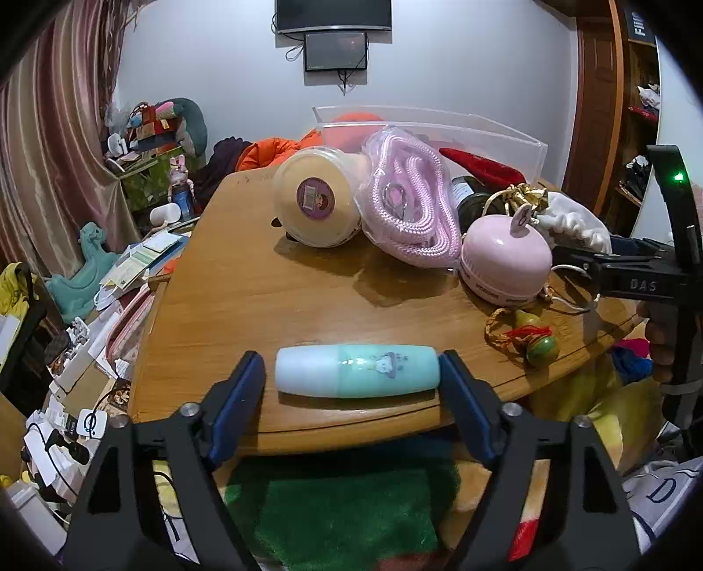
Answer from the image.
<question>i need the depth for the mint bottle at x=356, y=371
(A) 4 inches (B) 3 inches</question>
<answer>(A)</answer>
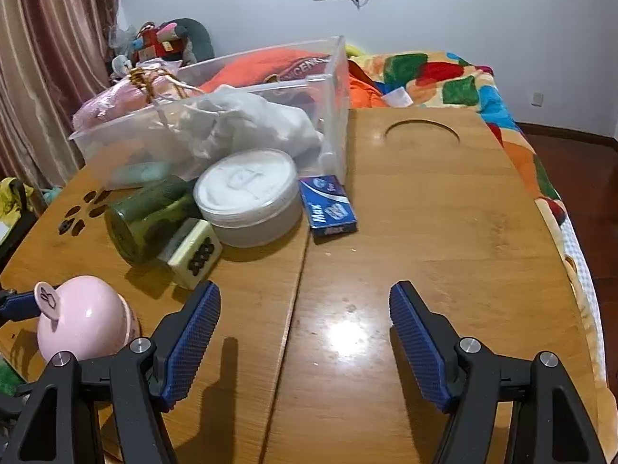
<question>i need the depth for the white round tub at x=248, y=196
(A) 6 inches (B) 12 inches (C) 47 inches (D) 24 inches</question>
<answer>(A)</answer>
